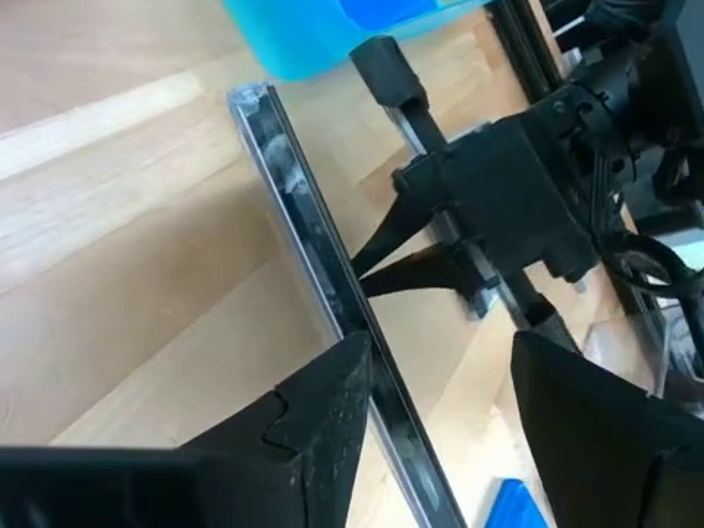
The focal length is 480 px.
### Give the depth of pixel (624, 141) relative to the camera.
18.2 cm.

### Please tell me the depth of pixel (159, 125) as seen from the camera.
18.2 cm.

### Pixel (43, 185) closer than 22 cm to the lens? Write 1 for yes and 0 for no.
1

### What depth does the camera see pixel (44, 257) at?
15.2 cm.

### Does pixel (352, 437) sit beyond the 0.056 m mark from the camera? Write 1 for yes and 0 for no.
1

